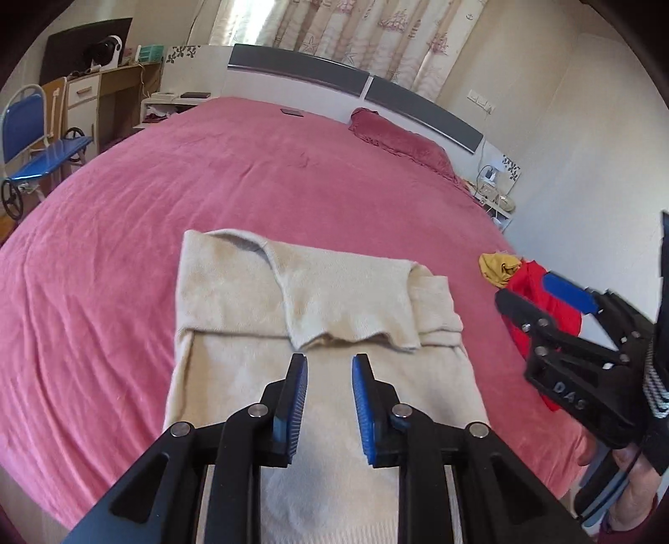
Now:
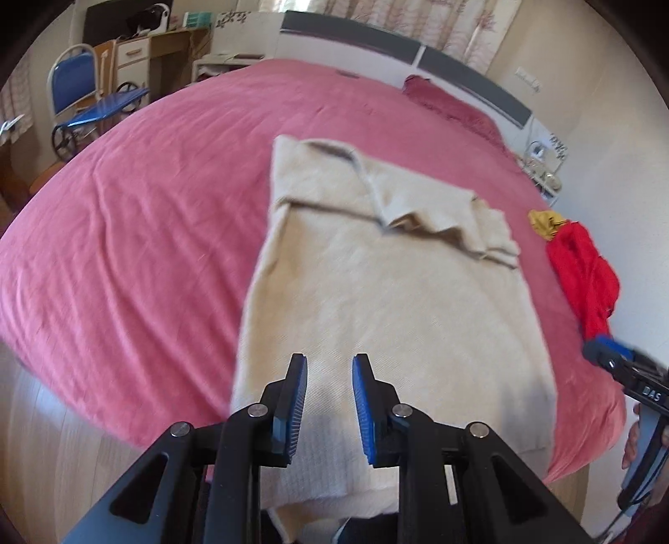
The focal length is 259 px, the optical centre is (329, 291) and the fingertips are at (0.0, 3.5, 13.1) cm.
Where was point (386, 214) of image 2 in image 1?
[295, 336]
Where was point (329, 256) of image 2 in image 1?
[236, 394]
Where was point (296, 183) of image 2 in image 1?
[198, 304]
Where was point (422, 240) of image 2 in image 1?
[341, 349]
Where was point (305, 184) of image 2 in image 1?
[208, 304]
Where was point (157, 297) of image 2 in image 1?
[90, 437]
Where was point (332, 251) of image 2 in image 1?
[239, 387]
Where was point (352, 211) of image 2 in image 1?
[260, 334]
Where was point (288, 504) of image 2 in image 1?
out of view
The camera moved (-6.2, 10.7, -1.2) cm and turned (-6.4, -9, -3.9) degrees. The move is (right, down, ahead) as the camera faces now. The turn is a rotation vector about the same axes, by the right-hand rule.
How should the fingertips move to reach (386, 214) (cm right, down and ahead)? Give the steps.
Match in image 1: (295, 336)
Lens distortion: small
Corrected for the turn = (295, 336) rotated by (6.4, 9, 3.9) degrees = (334, 305)
Disparity in y = 305 - 214 = 91 px
Pixels from centre = 305 - 291 = 14 px
Depth = (focal length * move down - pixels from centre * move ahead) / disparity = (259 * 10.7 - 14 * (-1.2)) / 91 = (2771.3 - (-16.8)) / 91 = 2788.1 / 91 = 30.6 cm
Right of the camera ≈ 7.1 cm
Down from the camera ≈ -9.6 cm
From the fingertips = (right, down, depth) - fingertips = (7.1, -9.6, 30.6) - (0.0, 3.5, 13.1) = (7.1, -13.1, 17.5) cm
Is that point where the fingertips would close? no
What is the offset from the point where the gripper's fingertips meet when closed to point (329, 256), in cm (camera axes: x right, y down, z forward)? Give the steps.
Match in image 1: (236, 394)
Lens distortion: too large to triangulate
Estimated depth ≈ 26.8 cm
Right of the camera = (x - centre x) * depth / focal length = (329 - 329) * 26.8 / 259 = 0.0 cm
Down from the camera = (y - centre y) * depth / focal length = (256 - 291) * 26.8 / 259 = -3.6 cm
From the fingertips = (right, down, depth) - fingertips = (0.0, -3.6, 26.8) - (0.0, 3.5, 13.1) = (0.0, -7.1, 13.7) cm
Is that point where the fingertips would close? no
